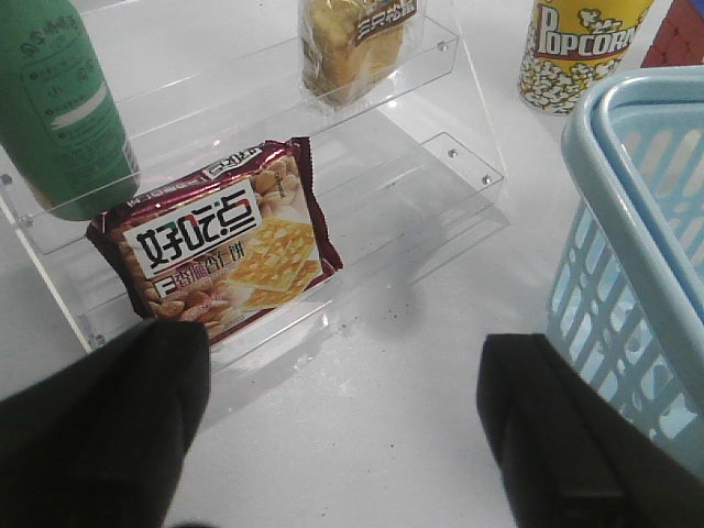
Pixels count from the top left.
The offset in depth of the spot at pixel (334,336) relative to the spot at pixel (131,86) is -20.2 cm.
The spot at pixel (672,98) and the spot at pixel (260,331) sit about 30.8 cm from each other.
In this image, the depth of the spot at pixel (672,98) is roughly 30.7 cm.
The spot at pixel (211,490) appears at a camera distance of 34.0 cm.
